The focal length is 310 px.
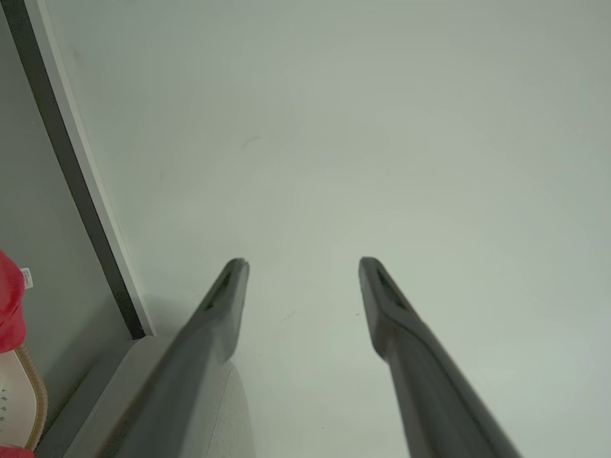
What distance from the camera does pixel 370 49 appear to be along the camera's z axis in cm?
42.2

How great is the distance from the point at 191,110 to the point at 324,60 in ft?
0.73

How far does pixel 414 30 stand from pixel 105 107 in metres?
0.49

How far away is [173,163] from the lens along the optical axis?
55.0cm

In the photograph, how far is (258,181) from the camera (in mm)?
557

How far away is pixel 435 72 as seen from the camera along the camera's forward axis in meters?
0.43

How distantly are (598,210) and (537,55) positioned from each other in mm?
296

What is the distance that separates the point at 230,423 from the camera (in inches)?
24.10

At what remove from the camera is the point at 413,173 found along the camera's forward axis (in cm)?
52.4

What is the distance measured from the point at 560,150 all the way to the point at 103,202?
2.668 ft

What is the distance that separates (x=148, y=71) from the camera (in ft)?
1.51

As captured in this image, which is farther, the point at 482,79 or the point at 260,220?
the point at 260,220

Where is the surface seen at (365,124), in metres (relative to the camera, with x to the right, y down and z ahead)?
(0.092, -0.161, 0.483)

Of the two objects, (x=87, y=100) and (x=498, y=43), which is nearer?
(x=498, y=43)

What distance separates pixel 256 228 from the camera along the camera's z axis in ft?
2.03

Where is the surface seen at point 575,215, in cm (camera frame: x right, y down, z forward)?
(46.3, -2.3, 53.8)

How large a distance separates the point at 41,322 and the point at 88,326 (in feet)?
0.43

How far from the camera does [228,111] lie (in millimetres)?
486

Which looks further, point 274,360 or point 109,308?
point 274,360

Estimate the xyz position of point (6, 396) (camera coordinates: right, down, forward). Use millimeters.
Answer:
(-389, 220, 375)

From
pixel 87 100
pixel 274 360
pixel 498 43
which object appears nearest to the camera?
pixel 498 43

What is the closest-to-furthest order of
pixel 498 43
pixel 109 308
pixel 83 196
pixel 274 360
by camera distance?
pixel 498 43 → pixel 83 196 → pixel 109 308 → pixel 274 360

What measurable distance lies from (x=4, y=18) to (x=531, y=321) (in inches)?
42.59
